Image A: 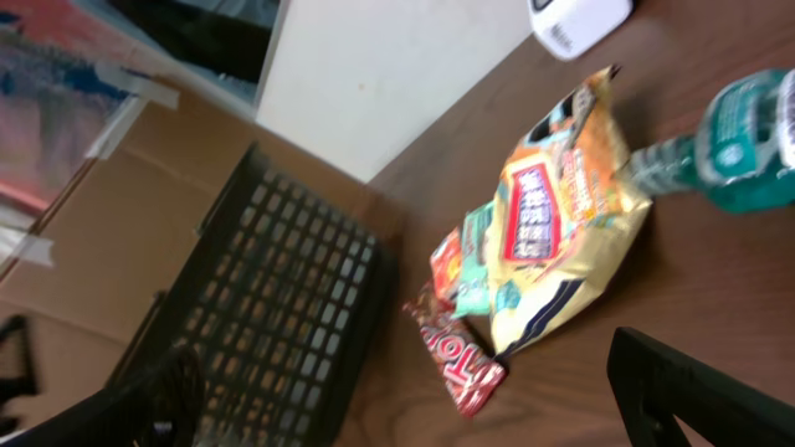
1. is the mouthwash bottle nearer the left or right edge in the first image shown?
right
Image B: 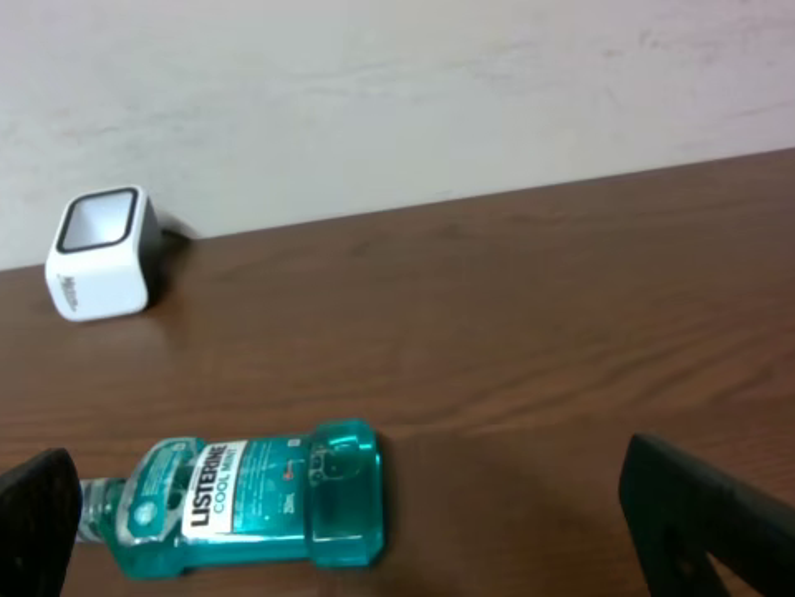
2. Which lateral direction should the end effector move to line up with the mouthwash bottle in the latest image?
left
